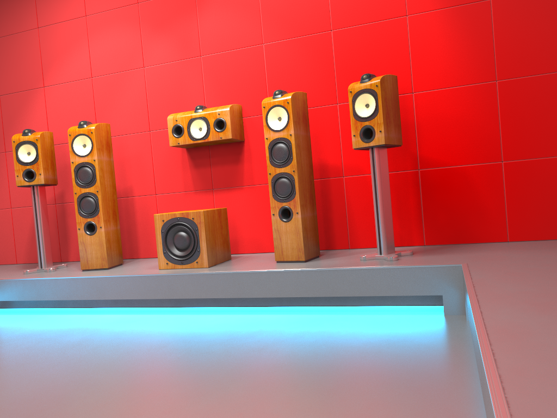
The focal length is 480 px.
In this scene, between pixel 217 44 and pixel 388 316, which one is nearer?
pixel 388 316

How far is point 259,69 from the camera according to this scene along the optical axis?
3471 mm

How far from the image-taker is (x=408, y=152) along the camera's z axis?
3.17 m

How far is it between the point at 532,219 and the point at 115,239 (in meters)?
2.79

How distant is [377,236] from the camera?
277cm

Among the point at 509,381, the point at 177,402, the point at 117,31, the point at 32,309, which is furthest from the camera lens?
the point at 117,31

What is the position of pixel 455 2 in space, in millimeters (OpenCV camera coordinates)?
(1109, -1297, 3030)

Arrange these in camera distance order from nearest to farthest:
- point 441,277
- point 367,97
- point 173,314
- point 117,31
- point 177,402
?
point 177,402 < point 441,277 < point 367,97 < point 173,314 < point 117,31

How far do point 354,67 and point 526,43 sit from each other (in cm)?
104

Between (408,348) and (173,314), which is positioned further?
(173,314)

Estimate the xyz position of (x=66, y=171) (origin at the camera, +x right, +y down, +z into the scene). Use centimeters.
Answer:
(-180, -32, 408)

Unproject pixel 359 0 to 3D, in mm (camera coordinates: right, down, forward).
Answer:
(539, -1388, 3219)

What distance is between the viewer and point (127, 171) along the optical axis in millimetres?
3881

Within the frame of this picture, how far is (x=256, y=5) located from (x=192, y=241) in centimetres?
176

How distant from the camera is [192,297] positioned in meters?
2.85

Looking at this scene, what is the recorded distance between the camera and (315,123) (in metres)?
3.36

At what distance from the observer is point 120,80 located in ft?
12.6

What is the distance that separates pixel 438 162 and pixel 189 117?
5.67 ft

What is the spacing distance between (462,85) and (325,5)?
1.07 meters

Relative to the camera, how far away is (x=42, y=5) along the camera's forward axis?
4.06 meters

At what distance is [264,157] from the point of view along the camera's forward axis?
3498 millimetres

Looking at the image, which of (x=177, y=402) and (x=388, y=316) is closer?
(x=177, y=402)

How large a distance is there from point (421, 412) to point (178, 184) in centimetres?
273
